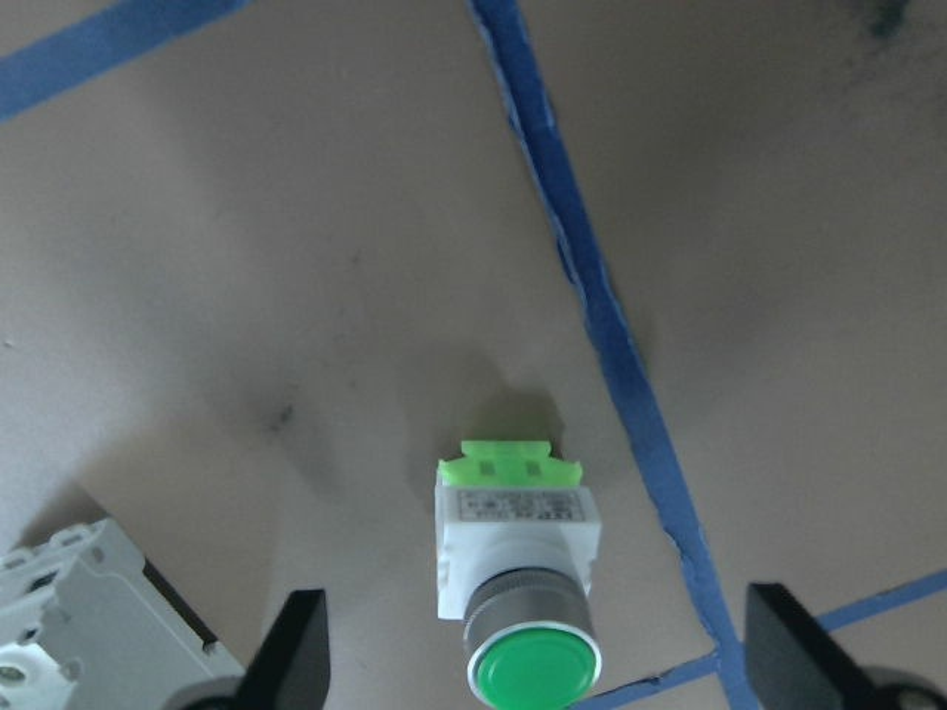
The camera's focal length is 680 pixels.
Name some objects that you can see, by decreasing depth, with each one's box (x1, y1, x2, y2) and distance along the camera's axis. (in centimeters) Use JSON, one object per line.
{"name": "white plastic electrical component", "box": [0, 519, 243, 710], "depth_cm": 16.2}
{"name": "white plastic electrical component", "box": [435, 475, 601, 620], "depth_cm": 15.3}
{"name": "green push button switch", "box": [476, 629, 596, 710], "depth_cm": 13.5}

